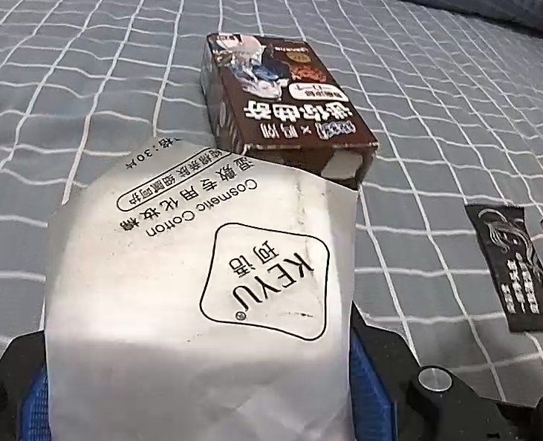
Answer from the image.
The vector from the surface at (536, 37) to the surface at (281, 394) has a length of 114.6 cm.
The surface at (130, 70) appears at a camera distance of 36.9 cm.
The surface at (281, 394) sits 7.9 cm from the camera.
